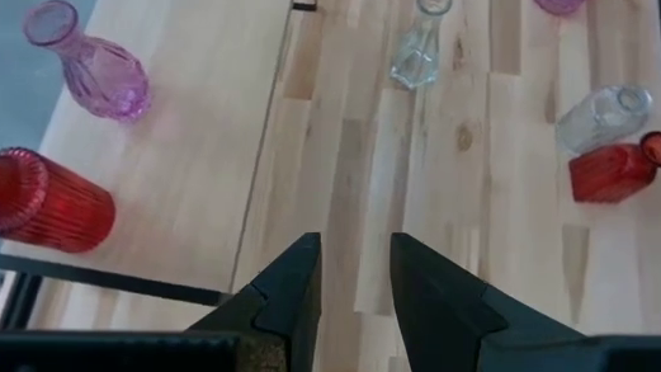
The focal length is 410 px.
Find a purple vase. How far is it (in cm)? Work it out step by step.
Position in the image: (105, 75)
Opposite edges: (28, 15), (145, 112)
Span in the image = √((145 − 28)² + (112 − 15)²) = 152 px
True span ≈ 11.4 cm
Depth = focal length × true span ÷ span in the image = 410 × 11.4 ÷ 152 = 30.8 cm
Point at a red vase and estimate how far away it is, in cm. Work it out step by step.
Position in the image: (32, 203)
Opposite edges: (10, 239), (29, 150)
Span in the image = √((29 − 10)² + (239 − 150)²) = 91 px
True span ≈ 5.9 cm
Depth = focal length × true span ÷ span in the image = 410 × 5.9 ÷ 91 = 26.6 cm
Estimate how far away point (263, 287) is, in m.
0.07
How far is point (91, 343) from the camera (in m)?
0.03
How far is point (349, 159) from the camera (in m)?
0.51
